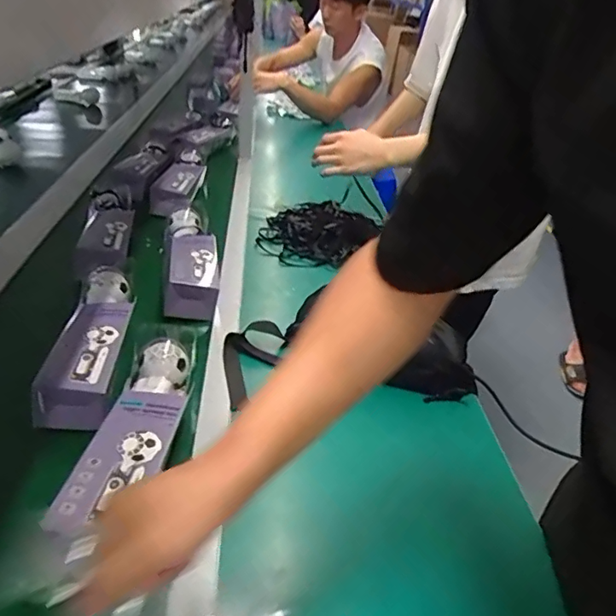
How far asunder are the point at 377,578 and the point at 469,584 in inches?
3.71

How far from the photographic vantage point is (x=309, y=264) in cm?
102.5

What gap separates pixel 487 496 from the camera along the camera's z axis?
0.632 m

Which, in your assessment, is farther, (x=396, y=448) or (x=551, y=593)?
(x=396, y=448)

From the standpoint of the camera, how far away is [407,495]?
25.18 inches

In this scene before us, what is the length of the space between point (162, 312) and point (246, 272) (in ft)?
0.716

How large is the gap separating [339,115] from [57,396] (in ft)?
5.437

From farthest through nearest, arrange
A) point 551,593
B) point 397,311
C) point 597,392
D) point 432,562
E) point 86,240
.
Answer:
point 86,240, point 432,562, point 551,593, point 397,311, point 597,392

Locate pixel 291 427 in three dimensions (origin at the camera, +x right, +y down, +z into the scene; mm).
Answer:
(-12, 87, 383)

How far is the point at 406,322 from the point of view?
1.392 feet

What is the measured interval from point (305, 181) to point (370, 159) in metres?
1.035

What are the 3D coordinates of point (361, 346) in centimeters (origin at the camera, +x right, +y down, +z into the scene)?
(4.2, 3.1, 41.4)

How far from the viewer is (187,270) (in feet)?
2.794

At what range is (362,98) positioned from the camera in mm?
2018

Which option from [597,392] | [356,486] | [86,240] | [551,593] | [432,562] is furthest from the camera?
[86,240]

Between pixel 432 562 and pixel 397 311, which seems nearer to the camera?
pixel 397 311

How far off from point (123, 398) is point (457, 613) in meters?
0.412

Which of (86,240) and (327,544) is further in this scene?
(86,240)

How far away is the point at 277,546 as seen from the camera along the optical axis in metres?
0.555

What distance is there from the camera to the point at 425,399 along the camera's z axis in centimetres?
73.5

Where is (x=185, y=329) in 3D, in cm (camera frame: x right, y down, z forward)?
(-17.3, 3.1, 74.0)

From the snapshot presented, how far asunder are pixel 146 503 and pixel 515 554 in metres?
0.421

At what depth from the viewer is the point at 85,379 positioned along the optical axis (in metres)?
0.610
